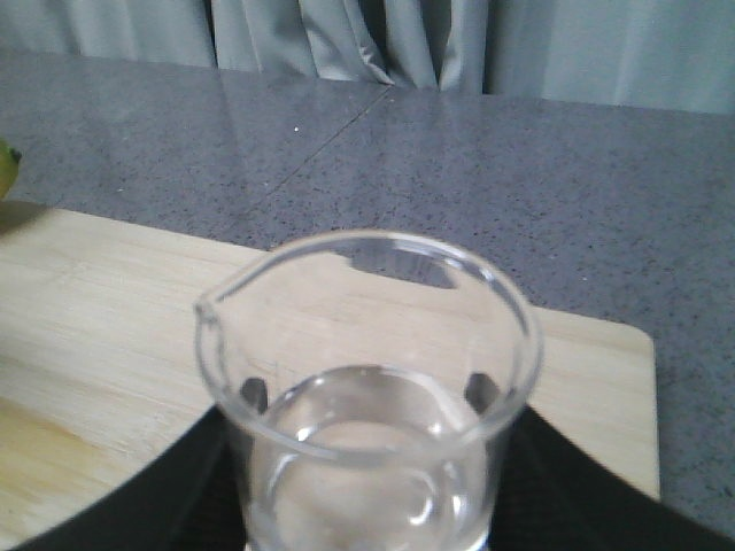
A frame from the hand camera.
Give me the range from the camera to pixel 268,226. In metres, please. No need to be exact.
0.32 meters
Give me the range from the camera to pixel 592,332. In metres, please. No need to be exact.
0.21 meters
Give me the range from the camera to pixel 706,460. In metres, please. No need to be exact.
0.19 meters
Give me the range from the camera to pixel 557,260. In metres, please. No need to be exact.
0.29 meters
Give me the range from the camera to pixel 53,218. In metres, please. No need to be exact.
0.30 meters
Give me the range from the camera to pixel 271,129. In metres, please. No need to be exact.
0.45 meters
